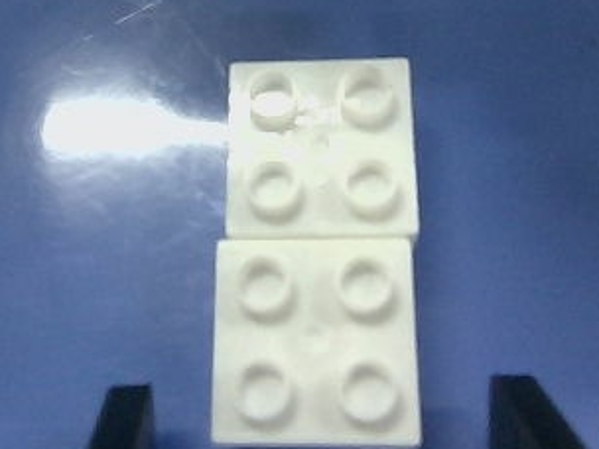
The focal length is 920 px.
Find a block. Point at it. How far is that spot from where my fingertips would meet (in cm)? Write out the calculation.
Where the fingertips would meet: at (322, 432), depth ≈ 16.0 cm
Block: at (314, 367), depth ≈ 14.0 cm
Forward = object depth - fingertip depth = 14.0 - 16.0 = -2.0 cm
Right of the fingertips ≈ -0.3 cm
Down from the fingertips ≈ -1.7 cm
Straight-line distance = √(forward² + right² + down²) = √((-2.0)² + (-0.3)² + (-1.7)²) = 2.6 cm
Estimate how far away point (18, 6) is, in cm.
19.4
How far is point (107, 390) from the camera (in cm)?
16.2
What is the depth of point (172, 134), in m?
0.179
